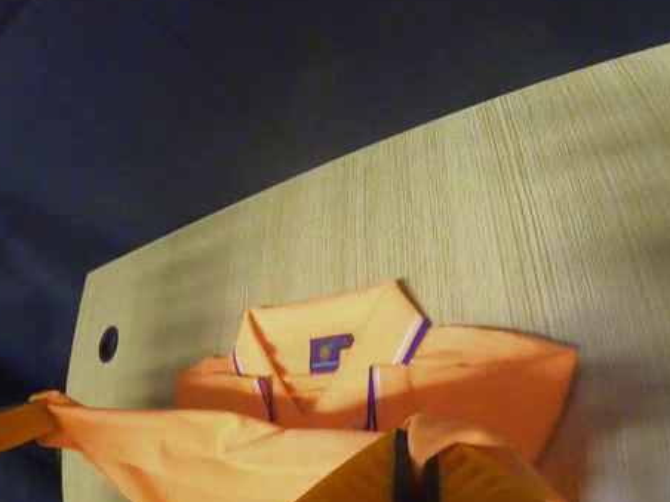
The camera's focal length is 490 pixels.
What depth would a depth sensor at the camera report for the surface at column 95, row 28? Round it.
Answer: 0.24 m or so.
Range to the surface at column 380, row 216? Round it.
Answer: That's 0.35 m.
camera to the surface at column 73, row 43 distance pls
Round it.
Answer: The camera is 0.25 m from the surface at column 73, row 43.
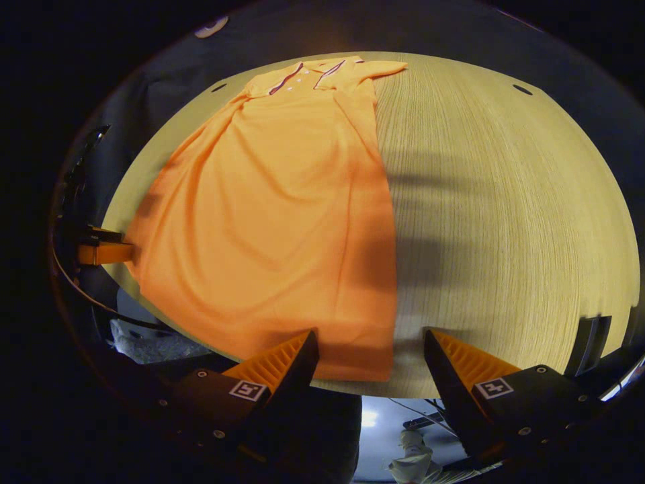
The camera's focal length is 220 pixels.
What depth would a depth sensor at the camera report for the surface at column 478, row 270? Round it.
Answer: 0.12 m or so.
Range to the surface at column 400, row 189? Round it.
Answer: That's 0.15 m.
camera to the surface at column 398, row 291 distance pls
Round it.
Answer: The camera is 0.13 m from the surface at column 398, row 291.
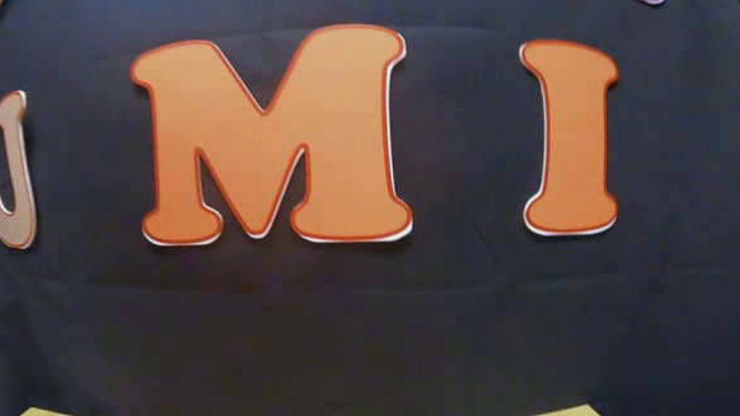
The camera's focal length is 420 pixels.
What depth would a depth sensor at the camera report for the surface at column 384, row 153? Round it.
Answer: 0.48 m or so.
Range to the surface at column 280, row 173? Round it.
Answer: That's 0.47 m.
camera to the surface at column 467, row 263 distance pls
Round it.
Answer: The camera is 0.51 m from the surface at column 467, row 263.
